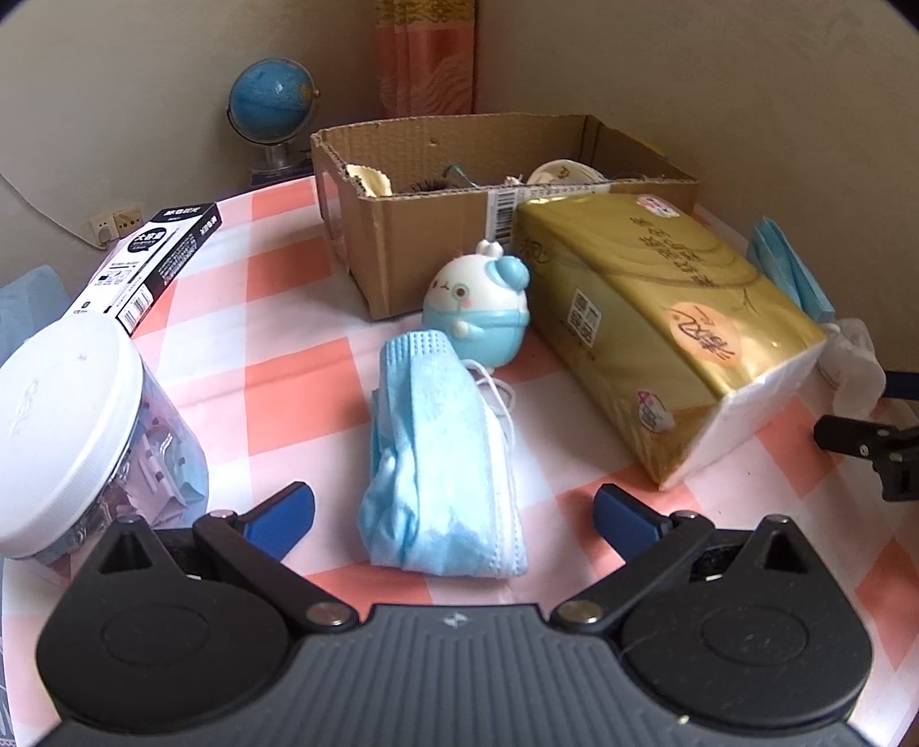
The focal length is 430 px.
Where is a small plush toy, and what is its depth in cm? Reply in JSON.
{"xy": [477, 299], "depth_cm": 16.5}
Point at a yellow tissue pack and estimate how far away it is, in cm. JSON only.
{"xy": [678, 338], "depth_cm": 12.6}
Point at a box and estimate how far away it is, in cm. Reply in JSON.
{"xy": [394, 242], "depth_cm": 18.1}
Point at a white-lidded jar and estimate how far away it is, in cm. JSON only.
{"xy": [93, 442], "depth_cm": 8.7}
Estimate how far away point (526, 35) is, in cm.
49.7
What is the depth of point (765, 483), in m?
0.154
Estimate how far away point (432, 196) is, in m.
0.172
